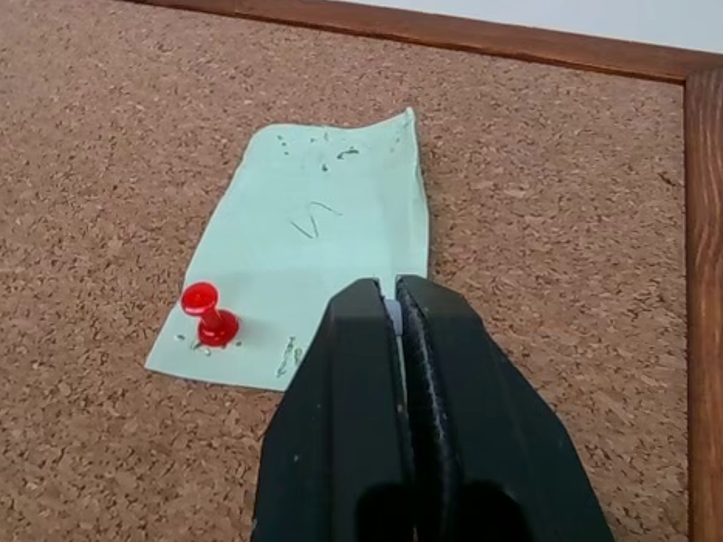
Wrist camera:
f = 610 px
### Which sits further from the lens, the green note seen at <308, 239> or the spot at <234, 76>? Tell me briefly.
The spot at <234, 76>, by depth.

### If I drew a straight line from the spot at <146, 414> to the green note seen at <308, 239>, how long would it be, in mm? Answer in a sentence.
My estimate is 48 millimetres.

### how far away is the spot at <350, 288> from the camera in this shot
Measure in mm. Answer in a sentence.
I'd say 92 millimetres.

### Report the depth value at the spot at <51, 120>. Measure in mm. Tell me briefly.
Roughly 161 millimetres.

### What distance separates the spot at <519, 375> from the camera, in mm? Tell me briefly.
Looks like 76 millimetres.

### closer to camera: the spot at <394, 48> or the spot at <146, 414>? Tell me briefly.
The spot at <146, 414>, it seems.

